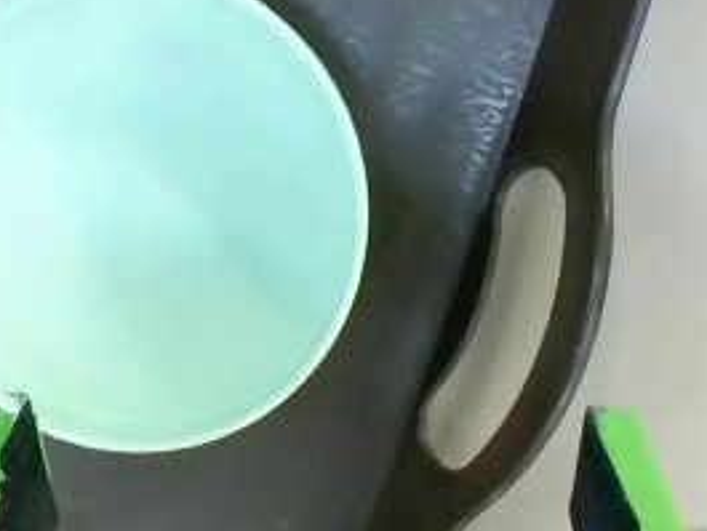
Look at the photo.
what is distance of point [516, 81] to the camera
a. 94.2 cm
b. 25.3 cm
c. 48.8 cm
b.
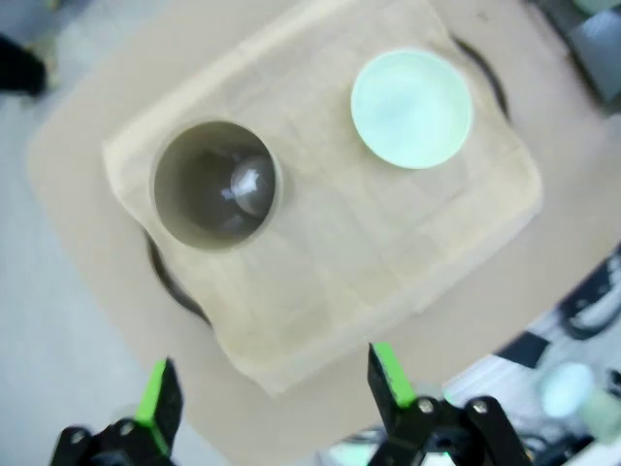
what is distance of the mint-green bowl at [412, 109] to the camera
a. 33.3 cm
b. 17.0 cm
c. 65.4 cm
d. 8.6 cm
a.
